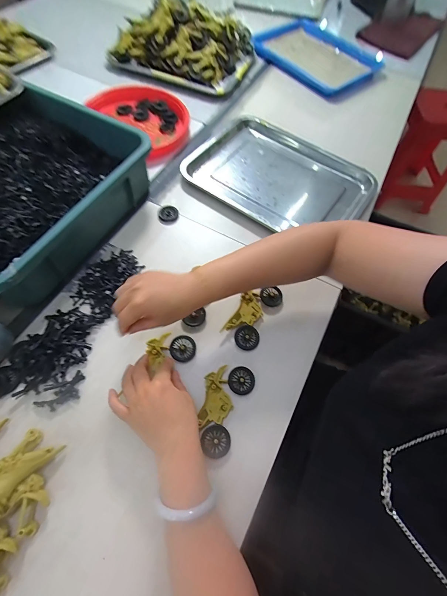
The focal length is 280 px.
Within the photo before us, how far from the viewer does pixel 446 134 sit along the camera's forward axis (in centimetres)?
109.2

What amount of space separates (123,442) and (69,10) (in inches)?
41.73

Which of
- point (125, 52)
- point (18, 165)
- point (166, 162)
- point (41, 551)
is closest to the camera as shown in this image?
point (41, 551)

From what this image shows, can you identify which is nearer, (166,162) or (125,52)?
(166,162)

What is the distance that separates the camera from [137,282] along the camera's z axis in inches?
12.94

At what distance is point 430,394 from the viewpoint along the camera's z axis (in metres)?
0.205

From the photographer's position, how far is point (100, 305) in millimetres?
433

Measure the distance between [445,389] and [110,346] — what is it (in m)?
0.389

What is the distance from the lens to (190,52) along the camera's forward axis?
65.9 cm

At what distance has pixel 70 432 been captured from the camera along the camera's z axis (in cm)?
35.2

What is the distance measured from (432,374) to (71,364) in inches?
16.27

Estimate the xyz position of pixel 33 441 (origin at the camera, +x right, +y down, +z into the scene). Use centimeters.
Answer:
(-23.6, 17.7, 34.4)

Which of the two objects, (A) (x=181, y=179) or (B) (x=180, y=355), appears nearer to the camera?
(B) (x=180, y=355)

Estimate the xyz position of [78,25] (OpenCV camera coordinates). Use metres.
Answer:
(-0.381, -0.714, 0.727)

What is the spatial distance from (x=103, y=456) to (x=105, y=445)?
11 mm

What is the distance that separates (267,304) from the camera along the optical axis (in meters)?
0.454

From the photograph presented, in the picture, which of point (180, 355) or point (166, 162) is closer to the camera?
point (180, 355)

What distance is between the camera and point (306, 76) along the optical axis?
2.334 ft

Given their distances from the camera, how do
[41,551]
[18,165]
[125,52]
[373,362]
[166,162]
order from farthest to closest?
[125,52] > [166,162] > [18,165] > [41,551] > [373,362]

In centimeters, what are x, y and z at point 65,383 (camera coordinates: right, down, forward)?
(-21.3, 11.6, 37.5)

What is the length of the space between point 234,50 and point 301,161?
15.11 inches

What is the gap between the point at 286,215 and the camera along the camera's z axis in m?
0.548

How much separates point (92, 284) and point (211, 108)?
0.533 m
